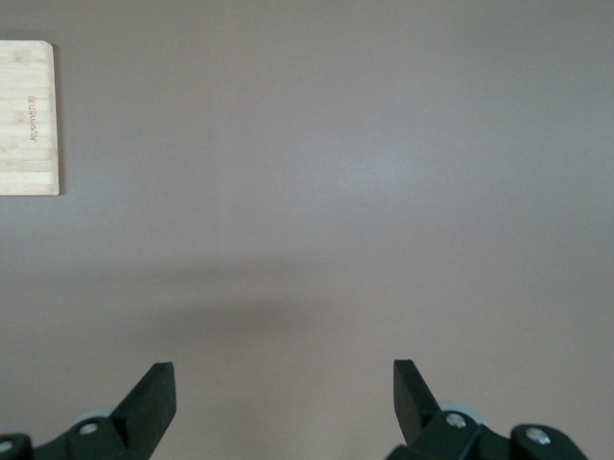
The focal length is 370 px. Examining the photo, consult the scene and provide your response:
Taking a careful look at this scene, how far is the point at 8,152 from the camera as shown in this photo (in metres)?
0.584

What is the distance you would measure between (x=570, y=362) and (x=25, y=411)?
0.917 metres

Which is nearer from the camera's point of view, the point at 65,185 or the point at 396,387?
the point at 396,387

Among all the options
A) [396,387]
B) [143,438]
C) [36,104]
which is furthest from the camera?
[36,104]

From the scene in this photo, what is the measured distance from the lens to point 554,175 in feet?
1.953

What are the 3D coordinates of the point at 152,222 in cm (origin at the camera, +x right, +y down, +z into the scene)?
(-25.7, -1.4, 60.3)

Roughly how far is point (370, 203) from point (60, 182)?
19.88 inches

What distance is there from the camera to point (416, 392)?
0.122 meters

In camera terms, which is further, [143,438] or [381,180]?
[381,180]

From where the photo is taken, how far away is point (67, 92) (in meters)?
0.592

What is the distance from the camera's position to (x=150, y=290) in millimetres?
610

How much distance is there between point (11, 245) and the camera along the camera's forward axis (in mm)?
606

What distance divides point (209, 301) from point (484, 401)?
487 millimetres

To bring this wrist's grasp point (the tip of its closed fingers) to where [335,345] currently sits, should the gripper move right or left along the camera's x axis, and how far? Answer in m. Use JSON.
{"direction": "right", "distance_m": 0.053}

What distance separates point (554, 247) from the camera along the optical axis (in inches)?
23.69

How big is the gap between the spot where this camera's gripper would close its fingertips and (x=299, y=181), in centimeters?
45.7

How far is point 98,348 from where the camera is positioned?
615 millimetres

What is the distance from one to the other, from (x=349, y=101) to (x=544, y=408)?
605 mm

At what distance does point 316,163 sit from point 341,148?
1.84 inches

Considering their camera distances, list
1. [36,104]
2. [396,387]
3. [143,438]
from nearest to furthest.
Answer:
[143,438]
[396,387]
[36,104]

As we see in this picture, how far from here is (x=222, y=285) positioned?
1.996 feet

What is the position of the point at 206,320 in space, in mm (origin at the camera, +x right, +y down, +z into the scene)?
(-170, 147, 612)

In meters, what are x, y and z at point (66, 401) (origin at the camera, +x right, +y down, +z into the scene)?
(-0.410, 0.286, 0.620)

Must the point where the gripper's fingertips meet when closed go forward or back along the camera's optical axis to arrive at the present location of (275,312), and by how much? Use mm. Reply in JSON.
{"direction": "forward", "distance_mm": 446}

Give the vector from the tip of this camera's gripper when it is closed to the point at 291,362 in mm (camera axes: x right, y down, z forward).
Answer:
(-20, 158, 451)

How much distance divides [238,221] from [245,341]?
199 millimetres

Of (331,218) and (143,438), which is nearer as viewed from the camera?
(143,438)
